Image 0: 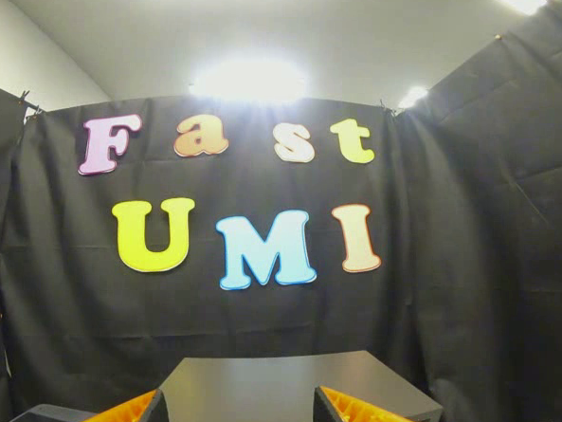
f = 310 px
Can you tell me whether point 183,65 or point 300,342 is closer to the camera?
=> The closer one is point 300,342.
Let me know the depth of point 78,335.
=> About 85.2 centimetres.
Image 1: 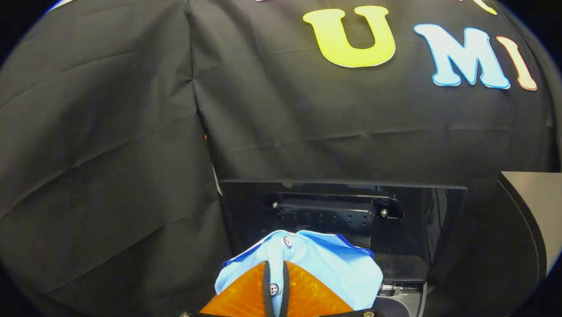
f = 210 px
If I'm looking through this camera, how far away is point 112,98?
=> The camera is 48.2 centimetres from point 112,98.
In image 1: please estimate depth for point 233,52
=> The camera is 68.3 centimetres from point 233,52.
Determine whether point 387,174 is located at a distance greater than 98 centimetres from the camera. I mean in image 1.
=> No
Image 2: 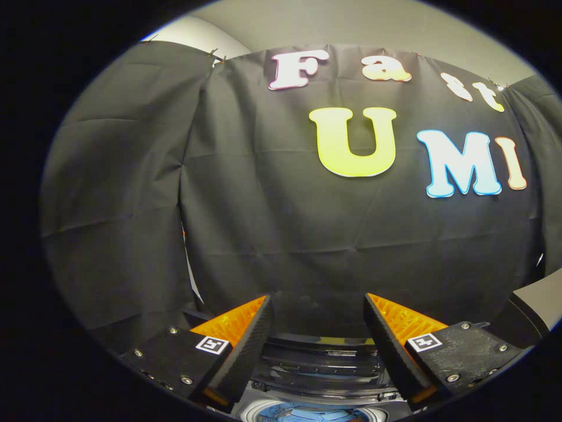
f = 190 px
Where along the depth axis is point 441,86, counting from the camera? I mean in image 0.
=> I'd estimate 109.1 centimetres.
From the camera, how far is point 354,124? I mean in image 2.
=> Somewhere near 59.7 centimetres.
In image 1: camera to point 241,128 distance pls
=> 75.2 centimetres, roughly.
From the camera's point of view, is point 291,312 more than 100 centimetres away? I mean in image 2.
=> No
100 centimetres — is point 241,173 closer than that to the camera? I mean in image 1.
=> Yes
